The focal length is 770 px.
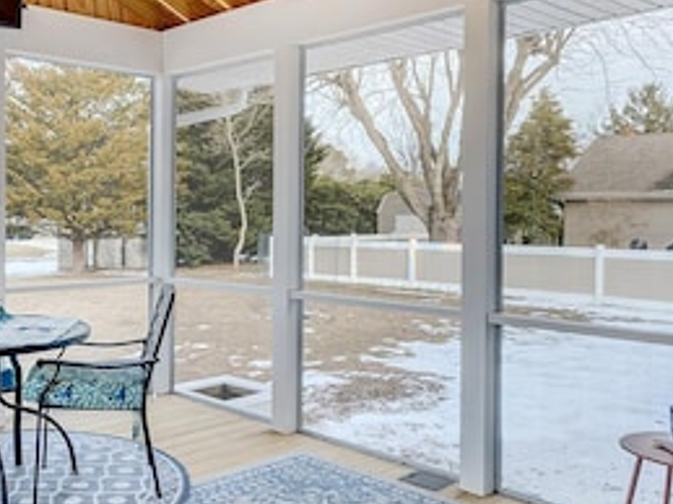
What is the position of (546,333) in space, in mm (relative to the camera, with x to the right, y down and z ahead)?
(975, 380, 3859)

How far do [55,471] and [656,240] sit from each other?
122 inches

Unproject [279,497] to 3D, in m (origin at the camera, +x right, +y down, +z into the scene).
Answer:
(-0.29, 1.17, 3.75)

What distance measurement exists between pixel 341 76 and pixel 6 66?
7.06 feet

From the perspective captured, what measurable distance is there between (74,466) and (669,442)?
109 inches

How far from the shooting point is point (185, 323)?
5.76 metres

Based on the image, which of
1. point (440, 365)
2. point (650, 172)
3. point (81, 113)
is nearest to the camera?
point (650, 172)

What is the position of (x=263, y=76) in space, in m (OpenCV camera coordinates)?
(-0.51, -1.19, 5.13)

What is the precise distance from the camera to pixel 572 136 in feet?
12.6

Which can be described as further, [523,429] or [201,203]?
[201,203]

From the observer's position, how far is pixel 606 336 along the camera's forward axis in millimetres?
3728

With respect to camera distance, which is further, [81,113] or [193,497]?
[81,113]

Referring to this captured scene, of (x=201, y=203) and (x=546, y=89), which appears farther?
(x=201, y=203)

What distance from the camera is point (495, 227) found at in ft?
13.0

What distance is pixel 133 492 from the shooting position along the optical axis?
145 inches

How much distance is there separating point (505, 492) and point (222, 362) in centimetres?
231

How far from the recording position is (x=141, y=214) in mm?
5655

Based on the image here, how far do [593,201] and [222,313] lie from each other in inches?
109

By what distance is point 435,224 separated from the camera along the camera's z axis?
4.26 m

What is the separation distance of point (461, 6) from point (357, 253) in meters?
1.52

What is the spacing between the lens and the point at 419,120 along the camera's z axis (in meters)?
4.38

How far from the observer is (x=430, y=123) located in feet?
14.2

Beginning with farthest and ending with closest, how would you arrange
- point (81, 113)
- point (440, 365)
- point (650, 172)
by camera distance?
point (81, 113), point (440, 365), point (650, 172)
